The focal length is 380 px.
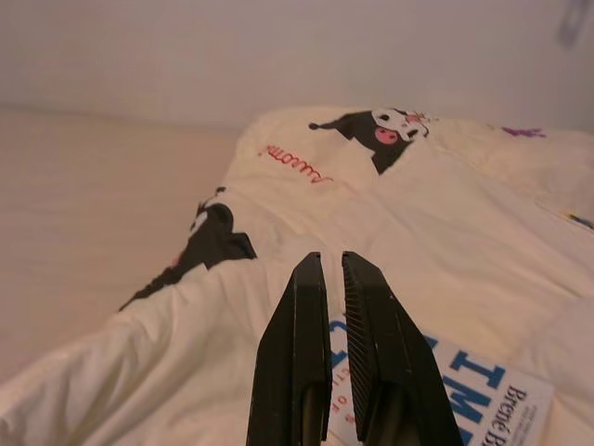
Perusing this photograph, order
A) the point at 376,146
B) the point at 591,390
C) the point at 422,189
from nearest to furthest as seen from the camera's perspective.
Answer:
the point at 591,390 → the point at 422,189 → the point at 376,146

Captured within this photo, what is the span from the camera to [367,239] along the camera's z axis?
0.464 meters

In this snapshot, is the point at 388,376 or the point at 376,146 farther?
the point at 376,146

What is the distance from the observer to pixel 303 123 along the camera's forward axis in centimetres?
68.2

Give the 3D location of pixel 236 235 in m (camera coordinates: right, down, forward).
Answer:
(-0.072, 0.023, 0.470)

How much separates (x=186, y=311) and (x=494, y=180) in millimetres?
406

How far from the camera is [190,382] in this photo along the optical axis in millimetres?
301

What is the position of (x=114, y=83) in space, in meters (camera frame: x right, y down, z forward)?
(-0.416, -0.310, 0.874)

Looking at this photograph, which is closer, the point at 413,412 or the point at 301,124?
the point at 413,412

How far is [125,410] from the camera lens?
26.5cm

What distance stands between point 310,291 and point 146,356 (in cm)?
23.9

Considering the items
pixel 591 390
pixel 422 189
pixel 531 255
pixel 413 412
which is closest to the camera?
pixel 413 412

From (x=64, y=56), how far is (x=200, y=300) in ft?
2.697

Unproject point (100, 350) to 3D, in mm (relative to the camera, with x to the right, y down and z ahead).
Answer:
(-132, 91, 257)

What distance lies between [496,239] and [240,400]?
321mm

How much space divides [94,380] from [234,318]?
121 mm

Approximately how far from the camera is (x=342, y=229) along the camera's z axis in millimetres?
474

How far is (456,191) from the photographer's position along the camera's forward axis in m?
0.485

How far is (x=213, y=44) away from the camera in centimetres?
78.8

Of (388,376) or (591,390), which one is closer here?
(388,376)

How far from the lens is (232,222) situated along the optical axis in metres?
0.482

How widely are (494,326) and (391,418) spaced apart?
34.4 cm

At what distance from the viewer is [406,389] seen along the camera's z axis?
6.6cm
